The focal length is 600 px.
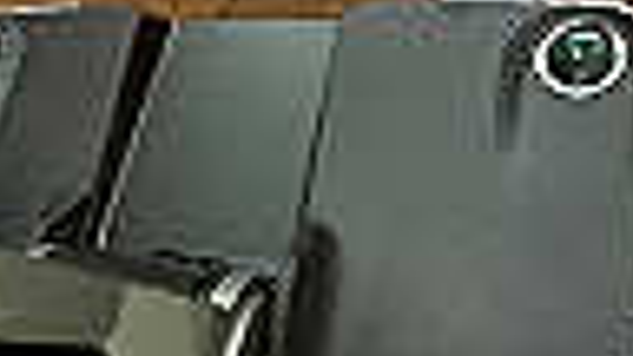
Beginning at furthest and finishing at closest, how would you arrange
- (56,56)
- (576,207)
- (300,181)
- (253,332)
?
(56,56) → (300,181) → (576,207) → (253,332)

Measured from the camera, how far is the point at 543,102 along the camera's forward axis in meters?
0.441

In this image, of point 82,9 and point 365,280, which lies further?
point 82,9

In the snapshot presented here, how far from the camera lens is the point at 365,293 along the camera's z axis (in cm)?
42.0

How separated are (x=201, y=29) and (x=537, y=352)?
40.3 centimetres

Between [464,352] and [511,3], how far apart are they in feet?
0.838

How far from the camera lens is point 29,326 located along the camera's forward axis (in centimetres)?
21.7

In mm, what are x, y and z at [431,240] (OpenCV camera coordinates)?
(80, 44, 427)

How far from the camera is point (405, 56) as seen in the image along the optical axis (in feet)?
1.554

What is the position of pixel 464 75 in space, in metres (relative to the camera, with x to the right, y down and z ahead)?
(0.109, -0.076, 0.459)

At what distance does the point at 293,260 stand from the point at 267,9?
513mm

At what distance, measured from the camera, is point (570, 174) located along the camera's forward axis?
0.424m

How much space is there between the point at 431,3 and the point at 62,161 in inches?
13.48

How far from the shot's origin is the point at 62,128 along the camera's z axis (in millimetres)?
532

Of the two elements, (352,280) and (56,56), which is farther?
(56,56)

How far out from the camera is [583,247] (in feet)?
1.344

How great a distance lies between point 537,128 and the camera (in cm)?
43.7

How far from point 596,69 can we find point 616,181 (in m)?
0.079

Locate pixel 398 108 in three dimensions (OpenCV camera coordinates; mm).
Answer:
(61, -52, 461)

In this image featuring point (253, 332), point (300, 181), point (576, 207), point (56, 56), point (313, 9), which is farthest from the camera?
point (313, 9)

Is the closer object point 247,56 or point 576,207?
point 576,207

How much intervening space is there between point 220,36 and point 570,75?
0.999 feet

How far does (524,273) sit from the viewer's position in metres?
0.412
